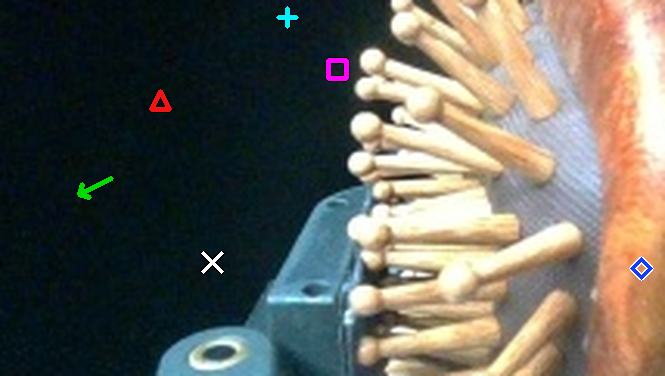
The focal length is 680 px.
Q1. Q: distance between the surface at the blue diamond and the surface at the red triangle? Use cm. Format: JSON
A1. {"value_cm": 111.4}

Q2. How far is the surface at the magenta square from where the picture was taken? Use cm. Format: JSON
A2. {"value_cm": 130.3}

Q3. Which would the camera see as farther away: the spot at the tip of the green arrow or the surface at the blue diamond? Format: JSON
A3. {"value": "spot at the tip of the green arrow"}

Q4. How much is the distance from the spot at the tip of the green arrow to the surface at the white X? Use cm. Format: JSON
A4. {"value_cm": 24.6}

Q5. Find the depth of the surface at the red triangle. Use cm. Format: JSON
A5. {"value_cm": 112.5}

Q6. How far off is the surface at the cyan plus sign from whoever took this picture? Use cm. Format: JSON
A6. {"value_cm": 122.8}

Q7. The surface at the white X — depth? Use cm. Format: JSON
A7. {"value_cm": 121.4}

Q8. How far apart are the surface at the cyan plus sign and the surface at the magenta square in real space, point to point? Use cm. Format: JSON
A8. {"value_cm": 13.9}

